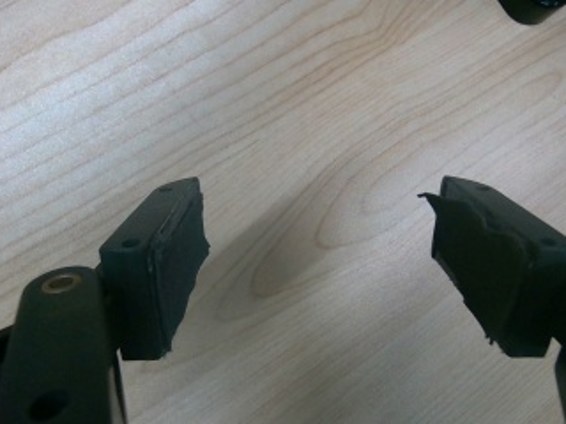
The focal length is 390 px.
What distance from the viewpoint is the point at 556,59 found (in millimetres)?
159

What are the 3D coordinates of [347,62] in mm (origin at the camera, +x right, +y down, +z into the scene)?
(25, -58, 149)

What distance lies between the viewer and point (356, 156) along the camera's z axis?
0.148m

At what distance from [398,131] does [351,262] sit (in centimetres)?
5.5

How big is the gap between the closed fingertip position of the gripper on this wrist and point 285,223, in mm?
38

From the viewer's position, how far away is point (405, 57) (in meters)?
0.152

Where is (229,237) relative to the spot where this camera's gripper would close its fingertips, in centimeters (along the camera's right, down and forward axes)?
(-2.8, 1.4, 3.4)

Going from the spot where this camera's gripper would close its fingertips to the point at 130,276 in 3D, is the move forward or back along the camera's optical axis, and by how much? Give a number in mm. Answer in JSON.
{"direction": "back", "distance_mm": 35}

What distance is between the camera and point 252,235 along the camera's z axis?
0.143 metres

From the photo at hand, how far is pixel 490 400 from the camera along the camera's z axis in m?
0.150

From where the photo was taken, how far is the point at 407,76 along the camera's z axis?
0.151 metres

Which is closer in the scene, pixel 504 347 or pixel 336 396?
pixel 504 347

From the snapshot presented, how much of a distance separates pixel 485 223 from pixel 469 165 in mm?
81

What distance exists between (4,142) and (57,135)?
17mm

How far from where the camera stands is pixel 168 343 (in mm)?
78

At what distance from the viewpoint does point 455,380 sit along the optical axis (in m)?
0.149

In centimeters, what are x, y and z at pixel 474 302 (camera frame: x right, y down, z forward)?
(4.4, 2.1, 8.7)

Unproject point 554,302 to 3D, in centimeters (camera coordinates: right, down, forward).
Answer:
(5.3, 1.8, 7.2)

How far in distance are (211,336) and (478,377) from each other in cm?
10.7

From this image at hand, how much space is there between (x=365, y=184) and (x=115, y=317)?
0.103 meters

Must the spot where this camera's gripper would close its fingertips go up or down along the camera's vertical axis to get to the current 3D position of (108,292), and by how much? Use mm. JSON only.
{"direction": "down", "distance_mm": 20}

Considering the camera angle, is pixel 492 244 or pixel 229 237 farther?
pixel 229 237

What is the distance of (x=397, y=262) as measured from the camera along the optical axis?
0.148m

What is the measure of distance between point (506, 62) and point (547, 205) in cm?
6.2

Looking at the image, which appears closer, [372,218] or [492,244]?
[492,244]
